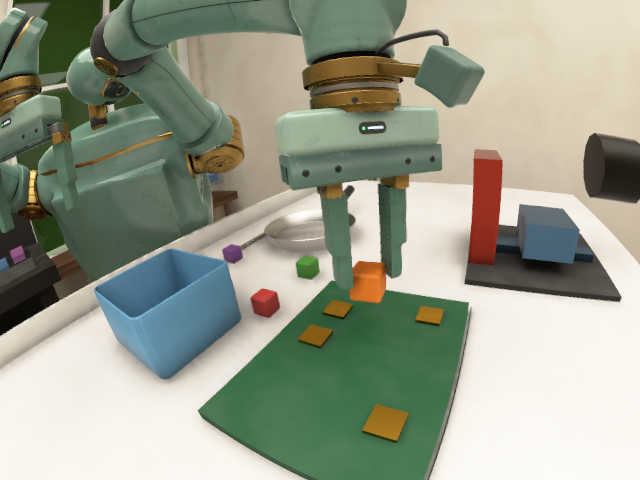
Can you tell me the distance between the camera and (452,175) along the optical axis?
137.0cm

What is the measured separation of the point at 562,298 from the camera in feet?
0.94

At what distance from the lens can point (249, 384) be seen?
0.23 m

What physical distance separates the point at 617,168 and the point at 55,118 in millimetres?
696

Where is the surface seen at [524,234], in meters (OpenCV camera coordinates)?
(0.281, -0.008, 0.341)

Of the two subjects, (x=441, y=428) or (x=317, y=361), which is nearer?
(x=441, y=428)

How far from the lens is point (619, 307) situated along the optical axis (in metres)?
0.24

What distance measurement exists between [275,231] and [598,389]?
23.16 inches

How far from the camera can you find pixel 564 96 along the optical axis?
0.92 m

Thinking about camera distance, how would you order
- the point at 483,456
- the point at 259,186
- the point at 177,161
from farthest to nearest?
the point at 259,186, the point at 177,161, the point at 483,456

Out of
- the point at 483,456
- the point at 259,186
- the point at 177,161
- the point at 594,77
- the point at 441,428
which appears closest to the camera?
the point at 483,456

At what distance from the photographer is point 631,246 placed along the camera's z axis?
0.94 meters

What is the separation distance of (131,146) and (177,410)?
0.47 m

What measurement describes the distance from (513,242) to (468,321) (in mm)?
205

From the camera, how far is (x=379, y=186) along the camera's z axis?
8.73 inches

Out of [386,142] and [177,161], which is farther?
[177,161]

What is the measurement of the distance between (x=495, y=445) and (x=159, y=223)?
63.2 cm

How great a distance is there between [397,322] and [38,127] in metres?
0.43

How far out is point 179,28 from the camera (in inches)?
7.52

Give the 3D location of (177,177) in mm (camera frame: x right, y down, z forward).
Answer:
(-283, -124, 534)

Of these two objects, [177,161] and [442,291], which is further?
[177,161]

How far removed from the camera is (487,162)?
1.098ft

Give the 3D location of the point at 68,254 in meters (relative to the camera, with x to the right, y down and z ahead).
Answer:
(-1.335, 0.077, 1.175)
